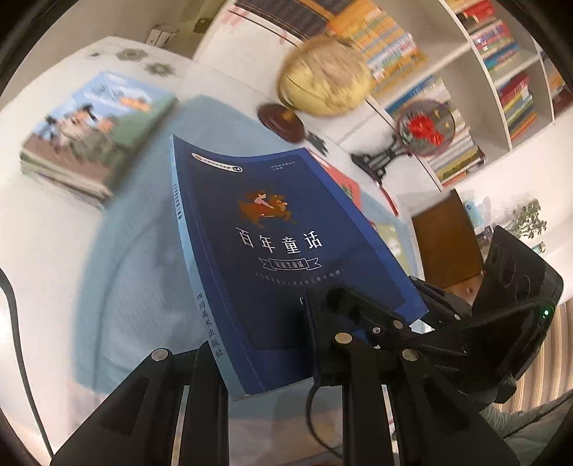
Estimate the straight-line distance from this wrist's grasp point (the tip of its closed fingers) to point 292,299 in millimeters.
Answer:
10

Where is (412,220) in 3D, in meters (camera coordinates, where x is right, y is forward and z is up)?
(0.582, 0.877, 0.082)

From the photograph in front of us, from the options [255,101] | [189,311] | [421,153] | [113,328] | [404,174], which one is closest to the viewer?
[113,328]

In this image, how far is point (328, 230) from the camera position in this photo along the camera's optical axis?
0.17m

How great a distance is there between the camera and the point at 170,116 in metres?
0.28

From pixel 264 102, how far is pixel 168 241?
44.4 cm

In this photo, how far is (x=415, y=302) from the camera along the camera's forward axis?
141 mm

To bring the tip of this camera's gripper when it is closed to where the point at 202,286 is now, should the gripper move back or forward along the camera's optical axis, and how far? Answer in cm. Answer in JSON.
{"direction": "back", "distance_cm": 4.8}

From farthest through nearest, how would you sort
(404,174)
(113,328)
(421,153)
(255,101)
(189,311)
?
(404,174) → (421,153) → (255,101) → (189,311) → (113,328)

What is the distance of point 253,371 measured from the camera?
6.9cm

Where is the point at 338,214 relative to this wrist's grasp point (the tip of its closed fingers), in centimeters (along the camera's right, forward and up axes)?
(4.6, 5.2, 5.5)

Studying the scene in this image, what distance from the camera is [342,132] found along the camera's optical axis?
596 millimetres

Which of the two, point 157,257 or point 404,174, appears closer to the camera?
point 157,257

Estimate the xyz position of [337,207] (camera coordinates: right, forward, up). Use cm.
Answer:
(4.7, 18.7, 2.7)

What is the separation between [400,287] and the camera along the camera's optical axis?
0.485ft

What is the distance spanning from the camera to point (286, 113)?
0.46m

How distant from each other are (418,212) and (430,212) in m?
0.06

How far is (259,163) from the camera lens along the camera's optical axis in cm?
22.0

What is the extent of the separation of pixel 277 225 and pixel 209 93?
1.315ft

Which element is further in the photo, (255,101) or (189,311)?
(255,101)

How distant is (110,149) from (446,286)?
0.96 m

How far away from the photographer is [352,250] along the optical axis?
0.16m

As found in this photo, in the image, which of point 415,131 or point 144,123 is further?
point 415,131

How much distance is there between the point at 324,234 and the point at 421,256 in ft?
2.66

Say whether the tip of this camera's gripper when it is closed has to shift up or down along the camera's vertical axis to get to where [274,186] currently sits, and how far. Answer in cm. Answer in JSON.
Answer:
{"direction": "up", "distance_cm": 8.2}

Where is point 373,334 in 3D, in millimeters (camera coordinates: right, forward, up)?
(53, 115, -57)

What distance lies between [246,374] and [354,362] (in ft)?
0.12
